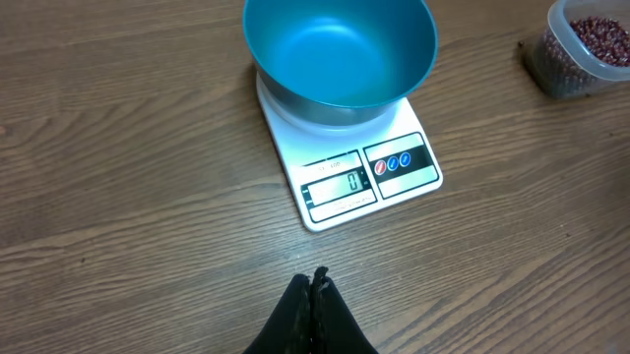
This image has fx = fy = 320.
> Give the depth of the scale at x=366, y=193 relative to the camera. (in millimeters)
Its depth is about 309 millimeters.
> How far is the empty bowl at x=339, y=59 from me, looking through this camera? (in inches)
Approximately 13 inches.
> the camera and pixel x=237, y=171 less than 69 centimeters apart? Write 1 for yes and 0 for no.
1
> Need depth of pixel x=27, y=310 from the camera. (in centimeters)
25 centimeters, roughly.
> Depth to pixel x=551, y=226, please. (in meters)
Around 0.34 meters.
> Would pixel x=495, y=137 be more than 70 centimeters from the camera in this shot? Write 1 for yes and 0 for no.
0
